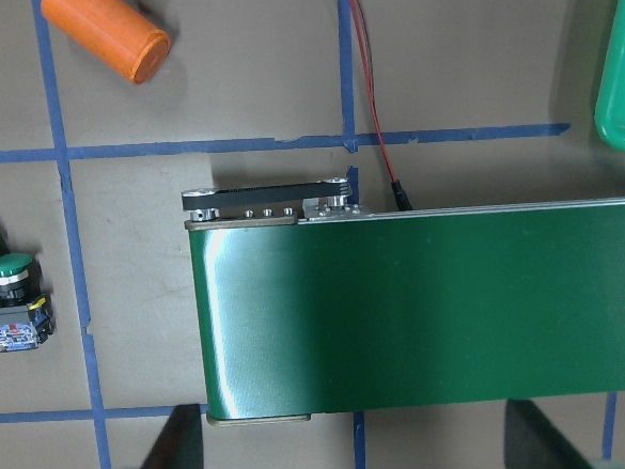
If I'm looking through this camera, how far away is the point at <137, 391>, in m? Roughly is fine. 0.45m
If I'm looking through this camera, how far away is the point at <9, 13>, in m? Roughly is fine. 0.39m
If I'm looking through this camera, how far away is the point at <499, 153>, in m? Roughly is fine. 0.42m
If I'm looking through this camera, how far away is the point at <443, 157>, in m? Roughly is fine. 0.42m
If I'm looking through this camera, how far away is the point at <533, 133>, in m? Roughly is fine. 0.41m
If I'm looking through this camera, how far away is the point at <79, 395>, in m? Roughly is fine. 0.45m
